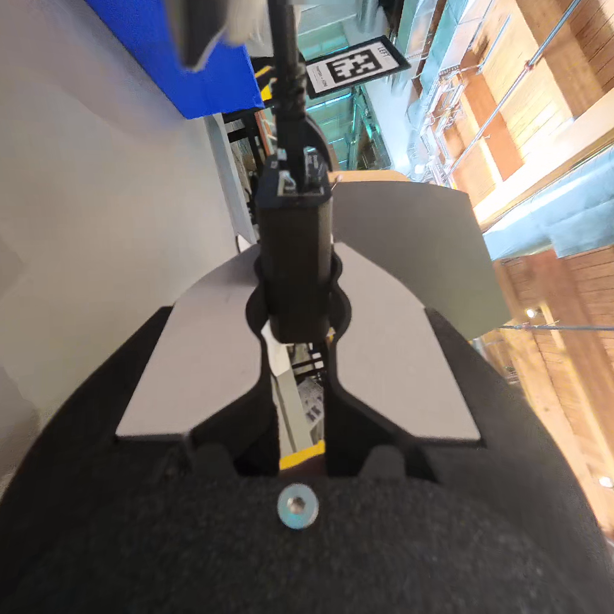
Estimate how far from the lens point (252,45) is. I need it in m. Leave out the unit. 1.04
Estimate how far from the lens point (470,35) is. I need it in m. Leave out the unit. 3.39
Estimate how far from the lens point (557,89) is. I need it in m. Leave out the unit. 2.75
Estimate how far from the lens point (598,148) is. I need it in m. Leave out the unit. 2.49
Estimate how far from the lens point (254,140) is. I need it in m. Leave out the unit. 2.54
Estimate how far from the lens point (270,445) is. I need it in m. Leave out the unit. 0.31
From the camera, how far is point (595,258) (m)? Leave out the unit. 3.41
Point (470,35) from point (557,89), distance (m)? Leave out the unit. 1.31
